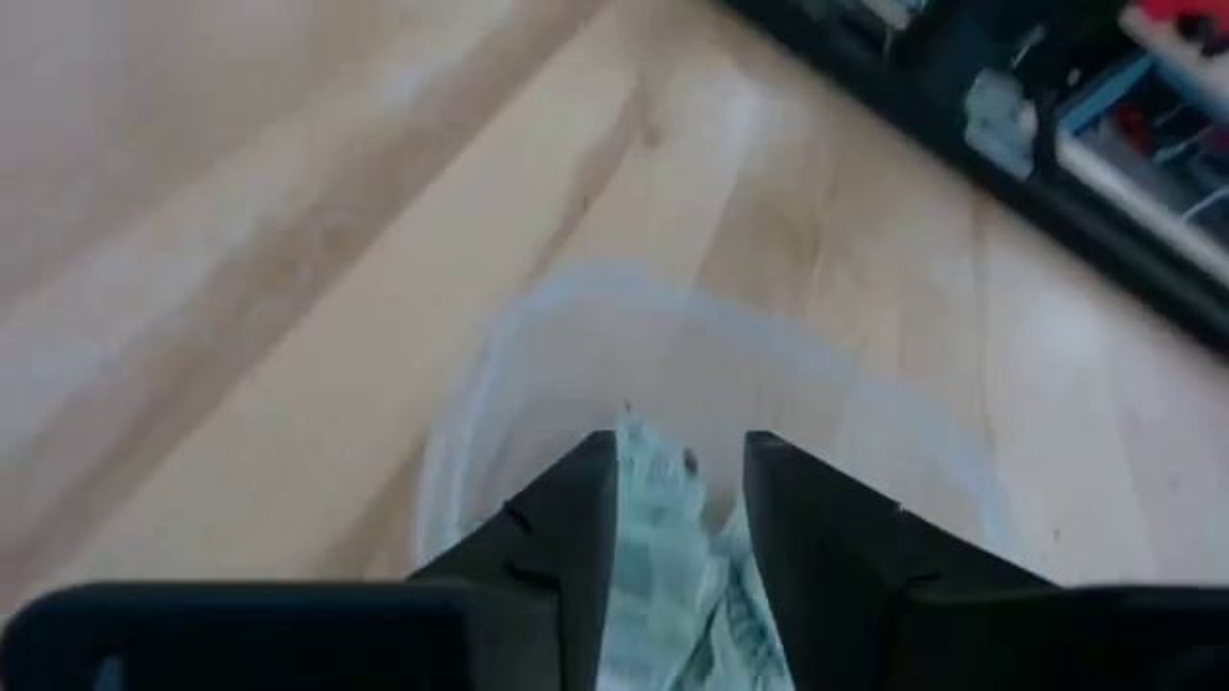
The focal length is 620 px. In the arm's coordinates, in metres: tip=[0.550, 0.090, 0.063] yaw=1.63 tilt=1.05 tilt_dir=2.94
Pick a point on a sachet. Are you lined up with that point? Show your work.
Sachet: pixel (671, 557)
Spot straight below the gripper: (557, 555)
Offset right in the picture ≈ 0.028 m
Offset up in the picture ≈ 0.000 m
Picture right, in the arm's axes = (cos(yaw), sin(yaw)) = (cos(1.63), sin(1.63)) = (-0.059, 0.998)
Picture up, in the arm's axes = (-sin(yaw), cos(yaw)) = (-0.998, -0.059)
Move = offset right * picture right + offset up * picture up = 0.028 * (-0.059, 0.998) + 0.000 * (-0.998, -0.059) = (-0.002, 0.028) m
Target = tip + move = (0.550, 0.090) + (-0.002, 0.028) = (0.548, 0.118) m
Length of the move = sqrt((-0.002)^2 + 0.028^2) = 0.028 m
Lined up (within 0.02 m)? 0.028 >= 0.02, so no
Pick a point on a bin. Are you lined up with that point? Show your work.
Bin: pixel (575, 365)
Spot straight below the gripper: (557, 555)
Offset right in the picture ≈ 0.001 m
Offset up in the picture ≈ 0.055 m
Picture right, in the arm's axes = (cos(yaw), sin(yaw)) = (cos(1.63), sin(1.63)) = (-0.059, 0.998)
Picture up, in the arm's axes = (-sin(yaw), cos(yaw)) = (-0.998, -0.059)
Move = offset right * picture right + offset up * picture up = 0.001 * (-0.059, 0.998) + 0.055 * (-0.998, -0.059) = (-0.055, -0.002) m
Target = tip + move = (0.550, 0.090) + (-0.055, -0.002) = (0.495, 0.088) m
Length of the move = sqrt((-0.055)^2 + (-0.002)^2) = 0.055 m
Lined up (within 0.02 m)? 0.055 >= 0.02, so no
